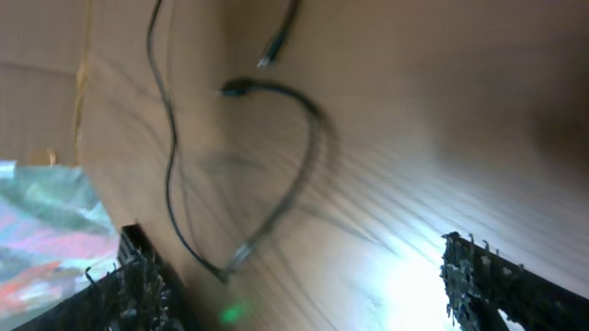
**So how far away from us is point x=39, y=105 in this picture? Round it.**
60 centimeters.

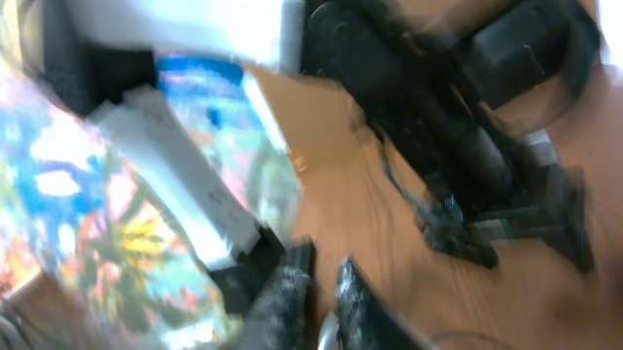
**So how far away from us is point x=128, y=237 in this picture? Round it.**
112 centimeters.

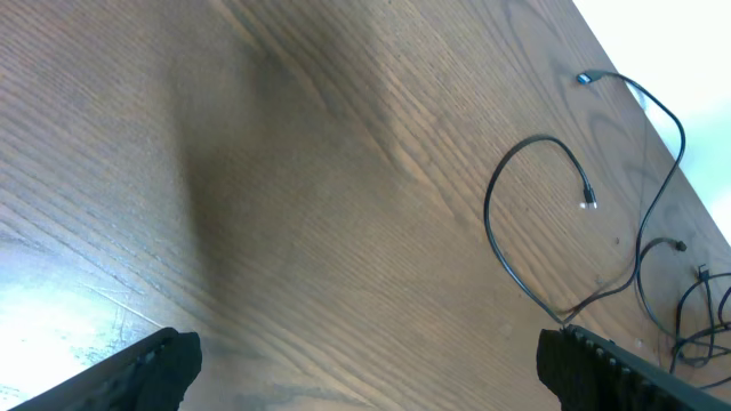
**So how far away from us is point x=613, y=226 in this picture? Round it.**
51 centimeters.

